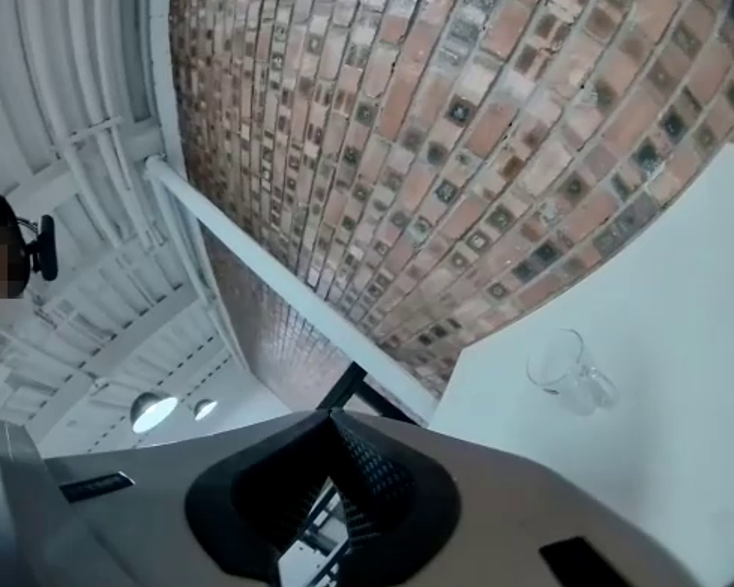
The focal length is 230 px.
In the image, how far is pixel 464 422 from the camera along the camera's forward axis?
1.536 feet

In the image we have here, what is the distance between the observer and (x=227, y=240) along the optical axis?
0.842 metres

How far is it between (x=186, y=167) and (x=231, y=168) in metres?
0.576

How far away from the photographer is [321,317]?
0.812m

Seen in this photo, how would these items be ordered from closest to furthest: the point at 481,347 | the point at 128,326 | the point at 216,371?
the point at 481,347, the point at 128,326, the point at 216,371

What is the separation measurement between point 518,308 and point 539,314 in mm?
62

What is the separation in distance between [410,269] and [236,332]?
130.93 inches

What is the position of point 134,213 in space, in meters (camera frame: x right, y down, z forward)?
(-1.578, -0.568, 1.036)

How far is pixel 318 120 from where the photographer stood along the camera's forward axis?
0.524m

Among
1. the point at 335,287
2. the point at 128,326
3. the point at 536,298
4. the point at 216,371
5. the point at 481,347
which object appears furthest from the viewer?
the point at 216,371

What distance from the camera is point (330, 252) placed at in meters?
0.838

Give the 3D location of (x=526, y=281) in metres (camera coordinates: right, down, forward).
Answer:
(0.390, -0.029, 0.510)

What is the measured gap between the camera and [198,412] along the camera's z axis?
3509 millimetres

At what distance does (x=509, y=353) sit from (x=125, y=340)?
3.443m

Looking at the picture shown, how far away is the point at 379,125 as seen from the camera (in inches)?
18.42

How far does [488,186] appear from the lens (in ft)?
1.438

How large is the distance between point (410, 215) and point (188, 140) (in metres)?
1.257

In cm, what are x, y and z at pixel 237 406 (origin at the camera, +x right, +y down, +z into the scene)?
(-268.6, 242.7, 403.9)

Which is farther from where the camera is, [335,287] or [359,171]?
[335,287]

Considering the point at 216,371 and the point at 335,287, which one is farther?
the point at 216,371

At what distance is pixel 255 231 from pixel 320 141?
0.656m

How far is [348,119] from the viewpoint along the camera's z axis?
48.8cm

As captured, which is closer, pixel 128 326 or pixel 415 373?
pixel 415 373
